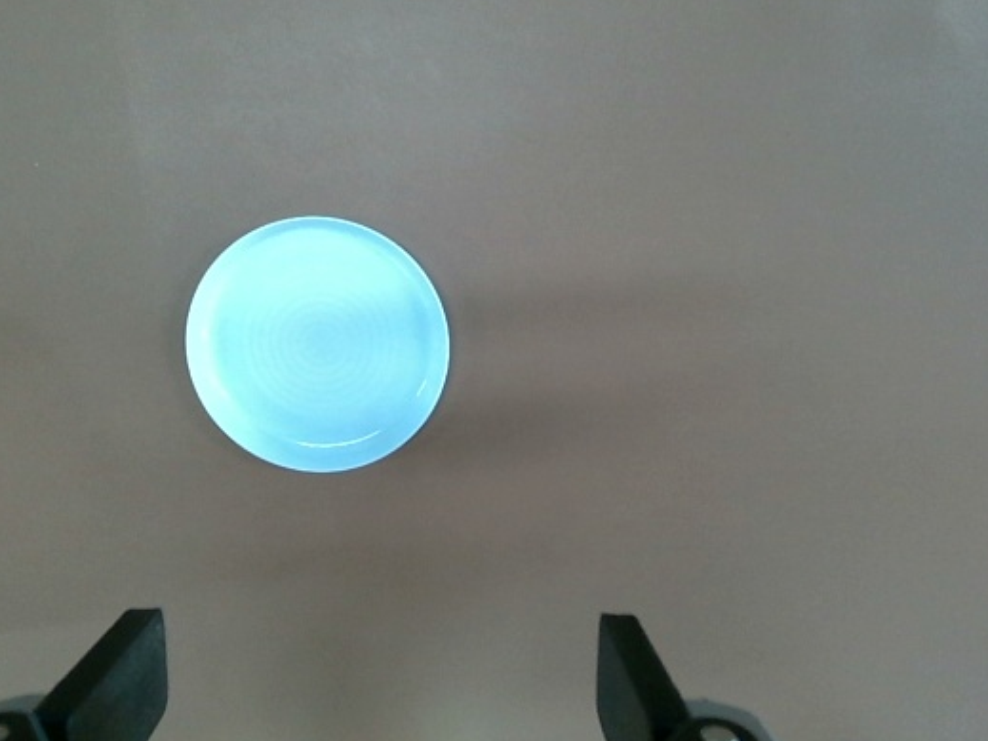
Q: 80 cm forward along the gripper axis — would that still leave it short of the blue plate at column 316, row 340?
a. No b. Yes
A: a. No
Q: In which direction and by how much should the end effector translate sideways to align with the blue plate?
a. left: 7.3 cm b. right: 7.3 cm
A: a. left: 7.3 cm
Q: Operator here: in the gripper camera, should I jog up or down to aim at the blue plate?
a. up b. down
A: a. up
